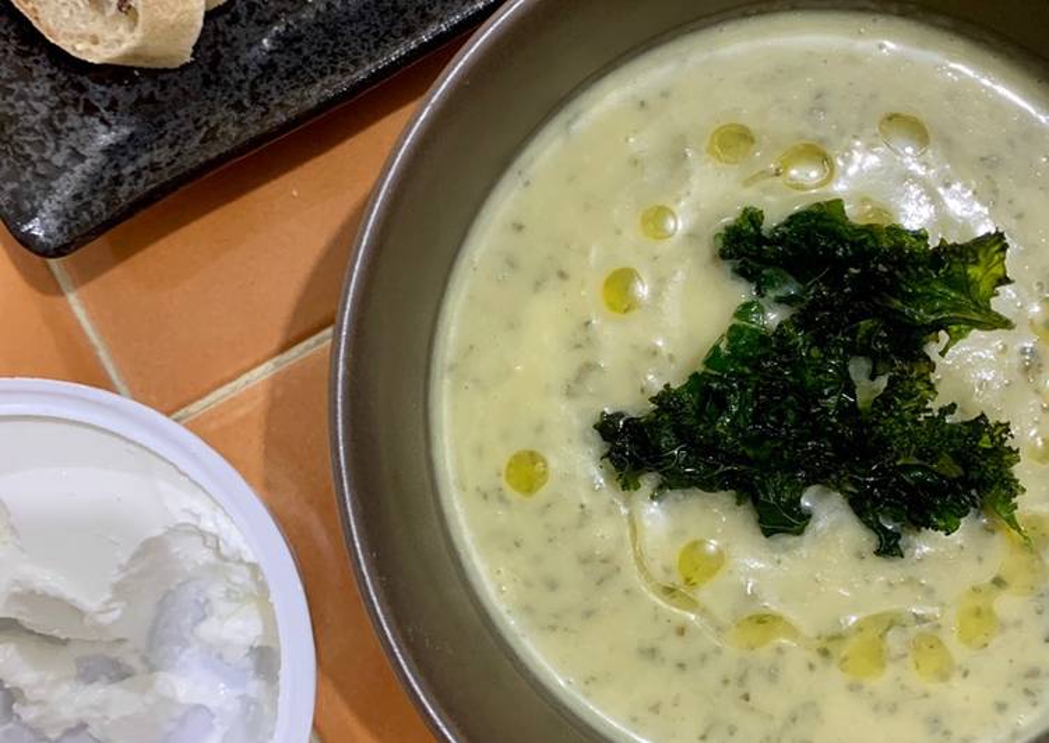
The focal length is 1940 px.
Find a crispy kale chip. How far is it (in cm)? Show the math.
Location: (834, 381)
Opposite edges: (612, 461), (1010, 323)
Size in pixels = √((1010 − 612)² + (461 − 323)²) = 421 px
Actual size ≈ 8.6 cm
Depth = focal length × actual size / size in pixels = 1940 × 8.6 / 421 = 39.6 cm
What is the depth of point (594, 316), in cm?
40.5
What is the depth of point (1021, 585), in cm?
40.6
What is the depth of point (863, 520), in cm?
40.2
